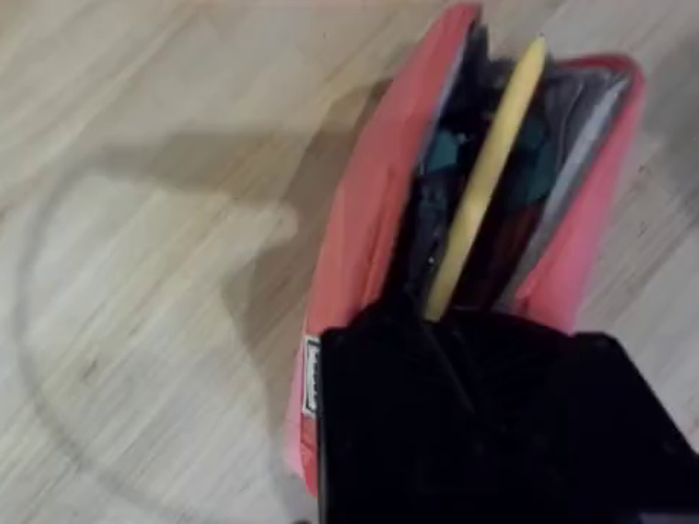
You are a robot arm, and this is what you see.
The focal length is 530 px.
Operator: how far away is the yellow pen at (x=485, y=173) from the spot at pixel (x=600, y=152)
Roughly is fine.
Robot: 4 cm or so.
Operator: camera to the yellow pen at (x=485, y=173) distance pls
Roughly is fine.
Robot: It's roughly 20 cm from the lens.
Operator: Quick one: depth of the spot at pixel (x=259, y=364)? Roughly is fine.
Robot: Around 27 cm.
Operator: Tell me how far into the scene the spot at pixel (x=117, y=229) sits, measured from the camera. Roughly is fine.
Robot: Depth: 26 cm.
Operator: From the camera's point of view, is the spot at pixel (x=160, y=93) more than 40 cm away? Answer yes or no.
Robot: No.
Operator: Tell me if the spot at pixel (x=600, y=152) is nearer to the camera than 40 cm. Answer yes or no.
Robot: Yes.
